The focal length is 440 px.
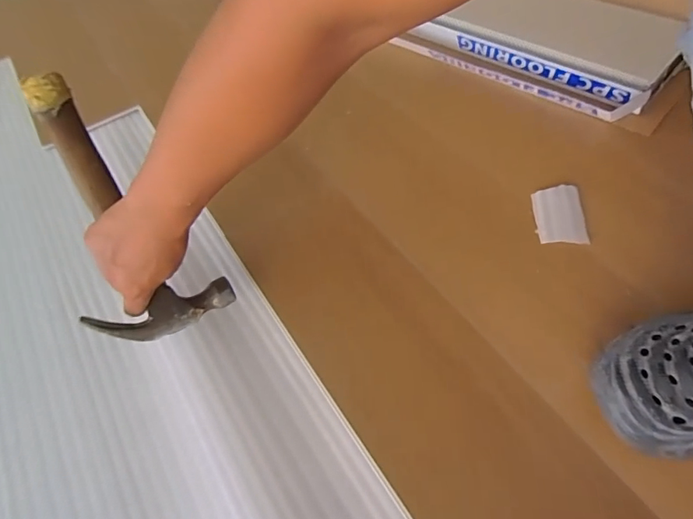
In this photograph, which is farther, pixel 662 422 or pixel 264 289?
pixel 264 289

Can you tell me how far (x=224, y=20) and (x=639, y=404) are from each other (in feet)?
1.42

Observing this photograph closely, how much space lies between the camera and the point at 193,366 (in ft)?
1.65

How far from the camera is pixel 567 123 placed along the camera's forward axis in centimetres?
66.7

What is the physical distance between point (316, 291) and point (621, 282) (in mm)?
421

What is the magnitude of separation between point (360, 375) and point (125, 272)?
10.60 inches

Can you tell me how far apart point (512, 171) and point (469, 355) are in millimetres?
327

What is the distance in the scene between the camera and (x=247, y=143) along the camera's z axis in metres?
0.31

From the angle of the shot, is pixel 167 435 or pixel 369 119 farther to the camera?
pixel 369 119

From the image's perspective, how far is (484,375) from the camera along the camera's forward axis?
0.48 m

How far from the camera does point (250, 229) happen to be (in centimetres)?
57.2

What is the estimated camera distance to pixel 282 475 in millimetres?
436

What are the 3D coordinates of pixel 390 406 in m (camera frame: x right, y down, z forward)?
(0.048, 0.160, 0.481)

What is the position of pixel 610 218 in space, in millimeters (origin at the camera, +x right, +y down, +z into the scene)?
(383, -60, 638)

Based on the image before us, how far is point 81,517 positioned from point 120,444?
0.228ft

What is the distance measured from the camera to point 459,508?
390 millimetres

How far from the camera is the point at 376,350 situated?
0.52 m

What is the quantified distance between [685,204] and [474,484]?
1.634 ft

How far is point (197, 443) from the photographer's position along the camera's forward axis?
457 millimetres

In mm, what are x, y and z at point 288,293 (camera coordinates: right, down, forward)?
(-71, 42, 546)

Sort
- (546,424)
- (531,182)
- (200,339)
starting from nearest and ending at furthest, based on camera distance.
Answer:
(546,424)
(200,339)
(531,182)

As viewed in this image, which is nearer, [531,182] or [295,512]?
[295,512]

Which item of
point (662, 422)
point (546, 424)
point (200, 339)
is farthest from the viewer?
point (200, 339)
